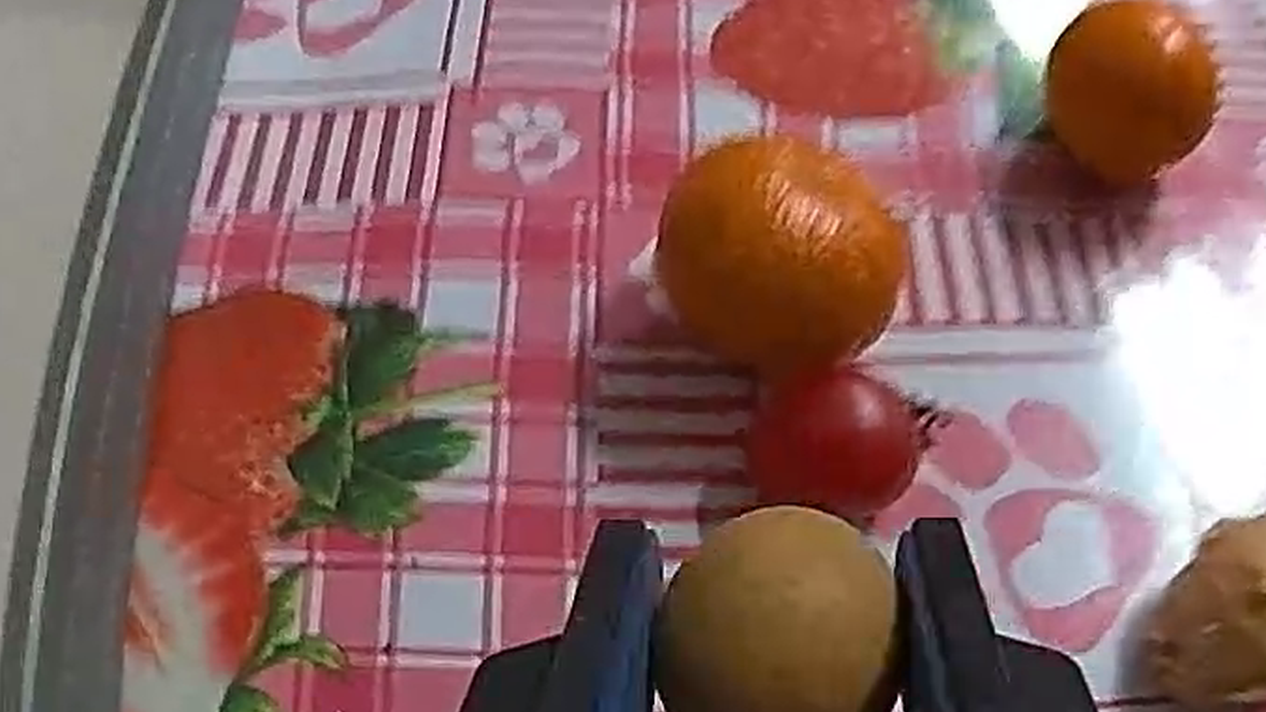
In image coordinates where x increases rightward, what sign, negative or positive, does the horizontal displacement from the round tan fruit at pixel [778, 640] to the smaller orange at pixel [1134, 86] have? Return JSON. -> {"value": "positive"}
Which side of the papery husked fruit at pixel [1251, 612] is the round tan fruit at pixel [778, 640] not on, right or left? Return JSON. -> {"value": "right"}
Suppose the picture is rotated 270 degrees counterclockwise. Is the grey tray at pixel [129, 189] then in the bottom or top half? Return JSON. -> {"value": "top"}
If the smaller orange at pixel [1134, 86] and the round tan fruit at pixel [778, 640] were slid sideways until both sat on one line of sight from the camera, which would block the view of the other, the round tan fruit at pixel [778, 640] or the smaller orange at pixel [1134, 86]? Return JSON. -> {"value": "the round tan fruit"}
